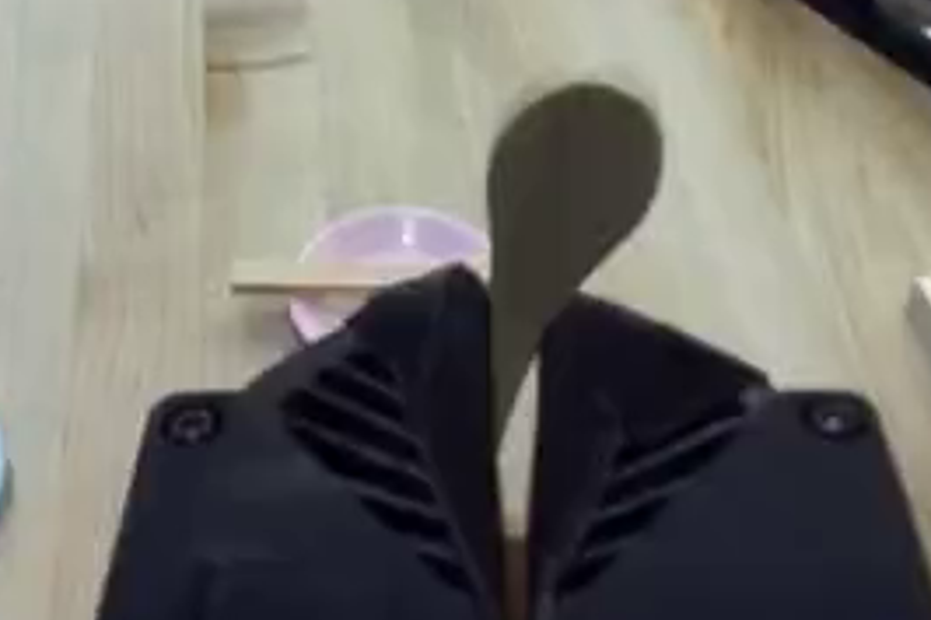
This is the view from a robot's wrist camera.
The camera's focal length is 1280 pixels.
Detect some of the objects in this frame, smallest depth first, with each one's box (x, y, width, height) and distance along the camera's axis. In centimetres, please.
1. wooden stick: [228, 256, 258, 38], 45.0 cm
2. pink plate: [290, 207, 200, 136], 48.0 cm

